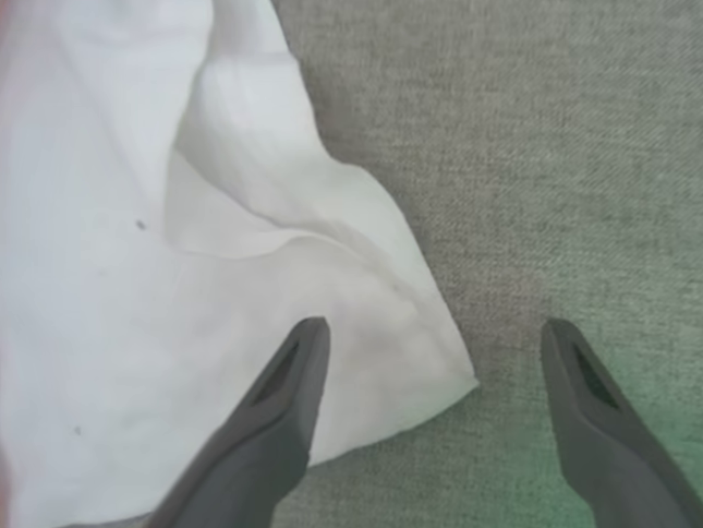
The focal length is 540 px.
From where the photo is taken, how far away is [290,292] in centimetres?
11.4

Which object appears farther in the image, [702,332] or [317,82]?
[317,82]

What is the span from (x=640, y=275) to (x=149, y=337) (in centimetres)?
10.3

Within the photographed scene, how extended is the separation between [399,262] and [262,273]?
1.13 inches

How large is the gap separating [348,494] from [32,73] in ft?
0.386

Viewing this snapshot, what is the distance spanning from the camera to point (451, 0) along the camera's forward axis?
0.118 m

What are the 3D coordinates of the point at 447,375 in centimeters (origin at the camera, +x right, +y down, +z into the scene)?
(2.0, 2.3, 11.0)

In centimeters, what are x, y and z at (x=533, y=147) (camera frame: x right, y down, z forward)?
(3.9, -2.5, 11.0)

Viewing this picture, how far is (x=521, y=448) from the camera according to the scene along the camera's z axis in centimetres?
10.8

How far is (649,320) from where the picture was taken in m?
0.102

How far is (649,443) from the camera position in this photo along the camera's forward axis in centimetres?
7.1

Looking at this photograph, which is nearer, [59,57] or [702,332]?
[702,332]

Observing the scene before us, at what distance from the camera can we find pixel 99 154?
0.406ft

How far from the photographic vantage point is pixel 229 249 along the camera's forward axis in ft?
0.373

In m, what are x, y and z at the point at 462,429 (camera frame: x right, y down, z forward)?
(0.023, 0.035, 0.112)

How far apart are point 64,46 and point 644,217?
13.0 cm

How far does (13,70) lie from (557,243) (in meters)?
0.128

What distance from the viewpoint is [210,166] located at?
0.378 feet

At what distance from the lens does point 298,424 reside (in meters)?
0.086

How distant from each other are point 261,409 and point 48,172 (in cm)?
8.1
